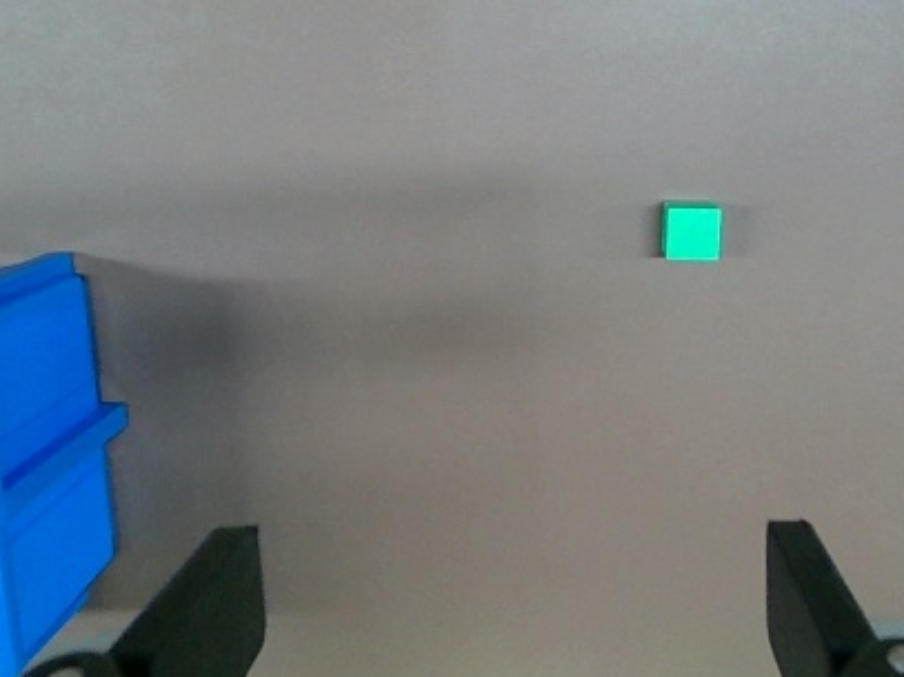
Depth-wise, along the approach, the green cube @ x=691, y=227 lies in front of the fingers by 0.414 meters.
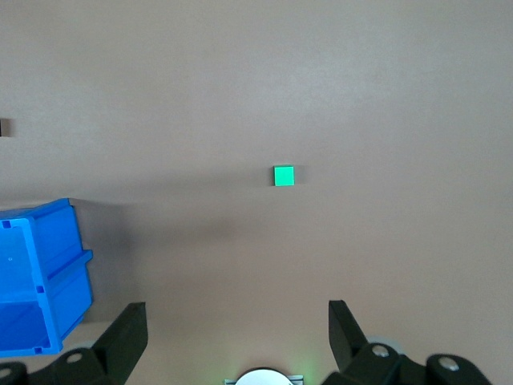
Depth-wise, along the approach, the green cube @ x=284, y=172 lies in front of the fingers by 0.429 meters.
